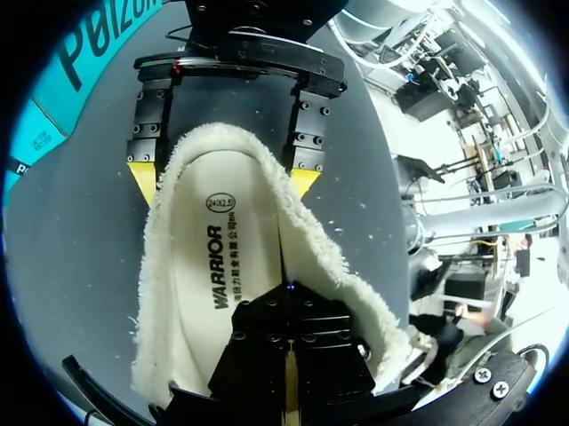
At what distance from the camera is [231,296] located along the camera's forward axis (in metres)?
0.104

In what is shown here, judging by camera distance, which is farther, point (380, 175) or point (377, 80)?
point (377, 80)

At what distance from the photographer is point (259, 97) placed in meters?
0.153

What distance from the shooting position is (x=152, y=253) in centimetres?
6.8

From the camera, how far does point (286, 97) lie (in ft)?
0.536

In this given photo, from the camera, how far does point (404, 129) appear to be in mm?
1510

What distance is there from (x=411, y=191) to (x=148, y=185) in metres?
1.068

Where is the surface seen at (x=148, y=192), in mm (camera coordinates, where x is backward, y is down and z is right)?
(-86, -15, -82)

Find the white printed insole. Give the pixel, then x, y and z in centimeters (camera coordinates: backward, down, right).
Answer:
(227,267), at (-10.4, 2.9, -3.7)

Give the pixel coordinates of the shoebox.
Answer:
(53,98)

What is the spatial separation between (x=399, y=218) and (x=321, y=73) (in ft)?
0.600

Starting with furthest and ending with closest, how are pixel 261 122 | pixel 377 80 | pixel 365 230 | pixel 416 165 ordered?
1. pixel 377 80
2. pixel 416 165
3. pixel 365 230
4. pixel 261 122

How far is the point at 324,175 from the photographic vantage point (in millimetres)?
164

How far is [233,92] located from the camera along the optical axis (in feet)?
0.472

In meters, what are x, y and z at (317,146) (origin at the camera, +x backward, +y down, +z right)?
(-0.111, -0.045, 0.018)

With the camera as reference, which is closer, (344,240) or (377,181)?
(344,240)

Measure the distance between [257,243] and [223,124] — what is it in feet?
0.238

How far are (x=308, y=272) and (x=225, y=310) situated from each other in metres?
0.057

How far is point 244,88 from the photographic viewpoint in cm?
14.9
